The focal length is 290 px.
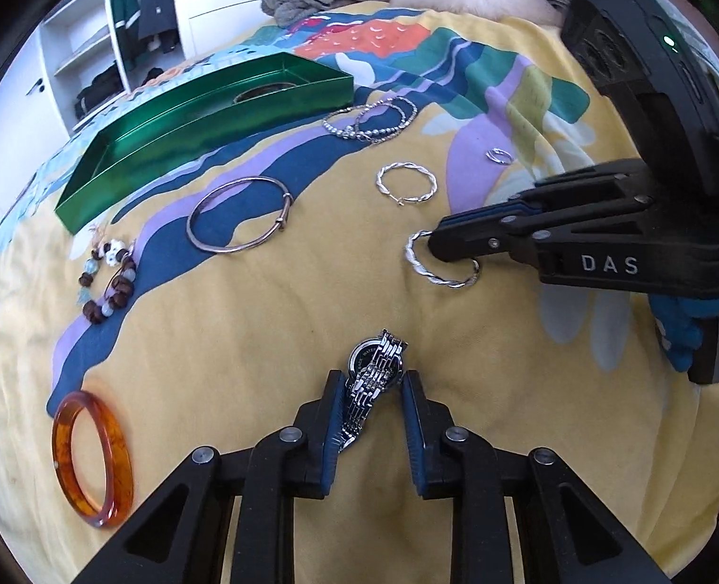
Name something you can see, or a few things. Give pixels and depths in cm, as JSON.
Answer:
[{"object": "watch", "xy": [374, 382], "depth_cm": 10.6}, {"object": "bed", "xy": [225, 359], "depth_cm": 11.5}]

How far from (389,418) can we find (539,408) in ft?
0.207

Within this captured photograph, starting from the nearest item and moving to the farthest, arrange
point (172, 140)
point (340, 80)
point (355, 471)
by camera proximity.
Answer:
point (355, 471) < point (172, 140) < point (340, 80)

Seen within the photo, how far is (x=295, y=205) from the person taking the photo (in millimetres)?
166

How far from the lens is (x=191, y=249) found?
0.146 m

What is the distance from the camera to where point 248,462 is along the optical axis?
0.067 metres

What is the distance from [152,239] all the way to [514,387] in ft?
0.697

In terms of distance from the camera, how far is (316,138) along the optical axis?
0.205 metres

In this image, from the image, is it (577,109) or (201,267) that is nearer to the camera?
(201,267)

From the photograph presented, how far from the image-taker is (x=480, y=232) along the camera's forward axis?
11.6cm

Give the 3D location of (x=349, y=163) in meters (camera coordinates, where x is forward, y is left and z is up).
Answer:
(0.185, 0.007, 0.088)

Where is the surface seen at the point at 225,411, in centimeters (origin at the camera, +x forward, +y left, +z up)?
(10.3, 5.5, -4.8)

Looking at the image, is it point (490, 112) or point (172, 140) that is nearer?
point (172, 140)

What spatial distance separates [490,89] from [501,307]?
0.813ft

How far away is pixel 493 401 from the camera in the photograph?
10.0 centimetres

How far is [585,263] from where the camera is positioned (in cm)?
6.6

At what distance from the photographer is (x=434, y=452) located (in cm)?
7.0

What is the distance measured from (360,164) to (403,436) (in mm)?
165
